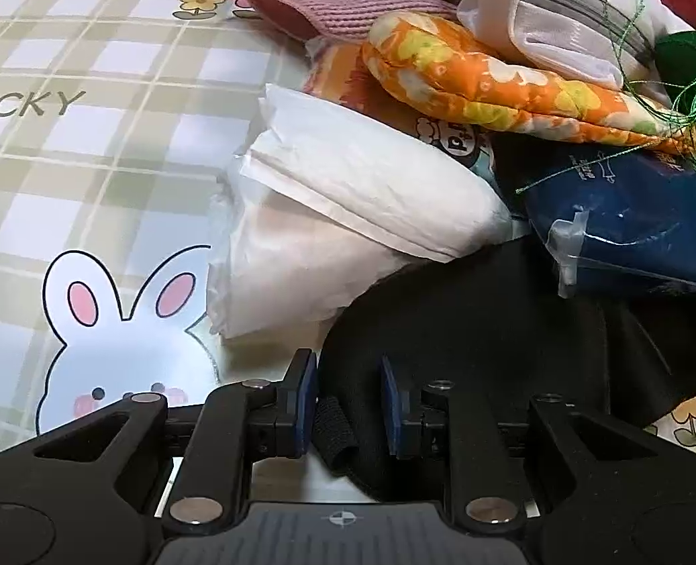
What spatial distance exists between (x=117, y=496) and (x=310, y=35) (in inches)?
9.95

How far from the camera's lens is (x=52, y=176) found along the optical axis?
19.3 cm

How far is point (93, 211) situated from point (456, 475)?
17.6 centimetres

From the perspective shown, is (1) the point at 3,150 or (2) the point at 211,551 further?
(1) the point at 3,150

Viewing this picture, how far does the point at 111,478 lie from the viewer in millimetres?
65

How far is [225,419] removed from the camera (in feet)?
0.290

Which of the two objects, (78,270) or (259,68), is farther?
(259,68)

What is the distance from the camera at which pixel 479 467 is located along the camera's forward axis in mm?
73

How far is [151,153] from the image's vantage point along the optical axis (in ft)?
0.685

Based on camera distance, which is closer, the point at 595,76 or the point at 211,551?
the point at 211,551

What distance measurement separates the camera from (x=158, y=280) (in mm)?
176

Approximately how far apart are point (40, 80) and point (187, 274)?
16.0 cm

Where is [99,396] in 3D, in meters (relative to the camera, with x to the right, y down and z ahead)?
(-0.081, 0.038, 0.149)

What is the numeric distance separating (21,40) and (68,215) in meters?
0.164

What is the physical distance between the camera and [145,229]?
18.8 cm

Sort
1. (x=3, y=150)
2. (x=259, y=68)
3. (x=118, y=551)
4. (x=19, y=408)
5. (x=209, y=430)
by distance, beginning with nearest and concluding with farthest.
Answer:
(x=118, y=551)
(x=209, y=430)
(x=19, y=408)
(x=3, y=150)
(x=259, y=68)

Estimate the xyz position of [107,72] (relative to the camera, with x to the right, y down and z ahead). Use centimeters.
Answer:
(-13.1, -11.1, 23.5)

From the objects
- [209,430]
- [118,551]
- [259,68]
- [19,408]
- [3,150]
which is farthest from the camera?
[259,68]

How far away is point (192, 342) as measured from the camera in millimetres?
166

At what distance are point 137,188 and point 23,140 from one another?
0.243 ft

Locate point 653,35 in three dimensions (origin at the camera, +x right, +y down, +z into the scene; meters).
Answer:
(0.128, -0.101, 0.166)

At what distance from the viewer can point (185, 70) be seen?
24.5cm
